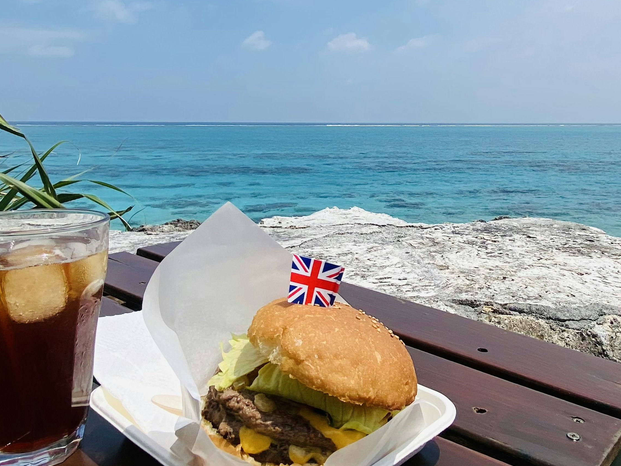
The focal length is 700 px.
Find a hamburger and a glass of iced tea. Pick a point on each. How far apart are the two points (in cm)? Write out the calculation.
Hamburger: at (305, 392), depth: about 37.4 cm
Glass of iced tea: at (27, 330), depth: about 38.0 cm
Offset in the image plane: about 15.4 cm
Depth offset = 38.0 - 37.4 = 0.6 cm
Straight-line distance = sqrt(offset in the image plane^2 + depth offset^2) = sqrt(15.4^2 + 0.6^2) = 15.4 cm
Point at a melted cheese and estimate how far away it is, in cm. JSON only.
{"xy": [329, 429], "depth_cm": 36.8}
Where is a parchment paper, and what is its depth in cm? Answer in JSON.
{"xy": [197, 339], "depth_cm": 44.5}
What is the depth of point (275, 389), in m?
0.380
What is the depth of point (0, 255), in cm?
36.9
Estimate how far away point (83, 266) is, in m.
0.390
